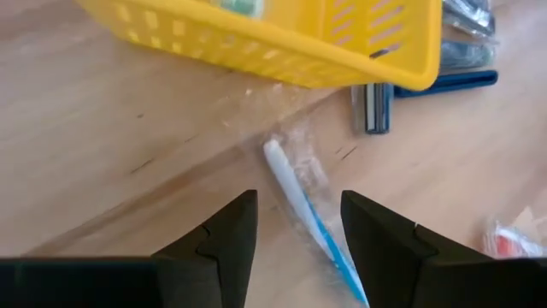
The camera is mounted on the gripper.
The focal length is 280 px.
Looking through the camera, pixel <308, 130> is about 0.128 m away.
distance from the yellow basket at <282, 38> to the bench at <112, 154> is roughly 0.073 m
The camera depth at pixel <519, 213> is 0.193 m.
When pixel <502, 144> and the yellow basket at <282, 38> are compared by camera distance, the farther is pixel <502, 144>.
The distance between the lens and the bench at <112, 154> is 0.097 m.
Of the two, pixel <502, 198> and the wrapped toothbrush at <303, 215>, the one nearest the camera is the wrapped toothbrush at <303, 215>.
In this photo, of pixel <360, 185> and pixel <39, 105>, the more distant one is pixel <360, 185>.
